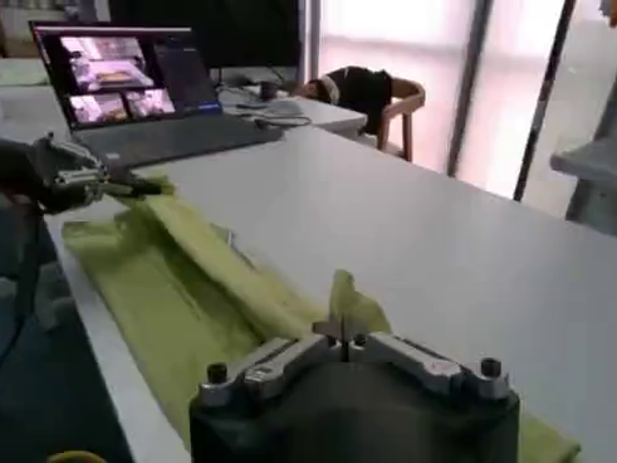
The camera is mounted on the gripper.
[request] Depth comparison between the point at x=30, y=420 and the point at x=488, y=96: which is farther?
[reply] The point at x=488, y=96, I'd say.
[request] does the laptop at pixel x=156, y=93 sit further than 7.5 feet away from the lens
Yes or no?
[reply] No
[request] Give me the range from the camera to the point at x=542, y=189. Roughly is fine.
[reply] Estimated at 5 feet.
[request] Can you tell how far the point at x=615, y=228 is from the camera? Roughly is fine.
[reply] About 4 feet.
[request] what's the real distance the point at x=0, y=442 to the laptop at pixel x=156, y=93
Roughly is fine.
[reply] About 3 feet, straight-line.
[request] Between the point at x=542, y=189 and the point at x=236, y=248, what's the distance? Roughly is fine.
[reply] About 4 feet.
